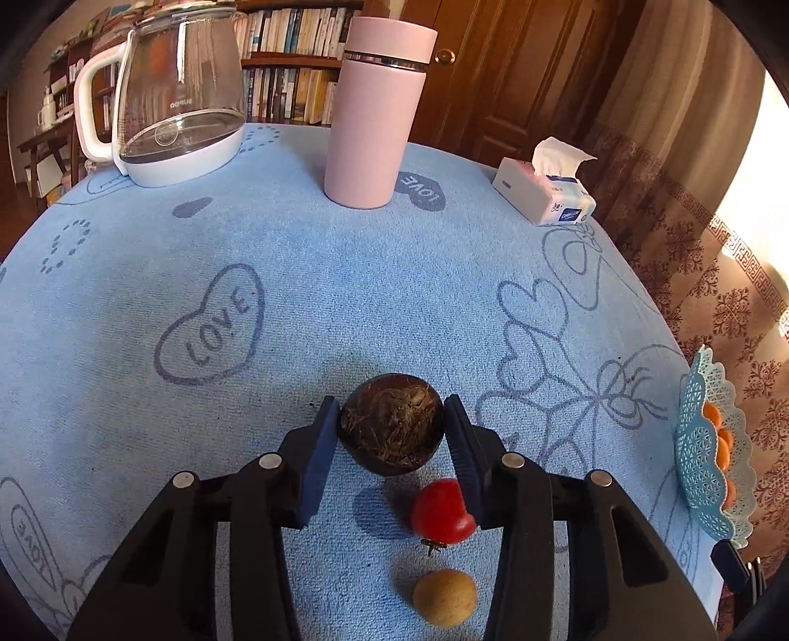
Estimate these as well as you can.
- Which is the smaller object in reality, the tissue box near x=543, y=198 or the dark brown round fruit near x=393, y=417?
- the dark brown round fruit
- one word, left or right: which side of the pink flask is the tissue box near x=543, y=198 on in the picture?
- right
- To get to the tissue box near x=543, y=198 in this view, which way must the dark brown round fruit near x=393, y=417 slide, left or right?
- right
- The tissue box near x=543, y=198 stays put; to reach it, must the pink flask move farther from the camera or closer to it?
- farther
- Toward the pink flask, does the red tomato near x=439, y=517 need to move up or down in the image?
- up
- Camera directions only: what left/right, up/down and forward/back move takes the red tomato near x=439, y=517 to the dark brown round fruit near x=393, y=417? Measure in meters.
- left 0.017 metres, up 0.038 metres and forward 0.010 metres
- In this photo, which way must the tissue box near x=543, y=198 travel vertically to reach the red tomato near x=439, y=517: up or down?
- down
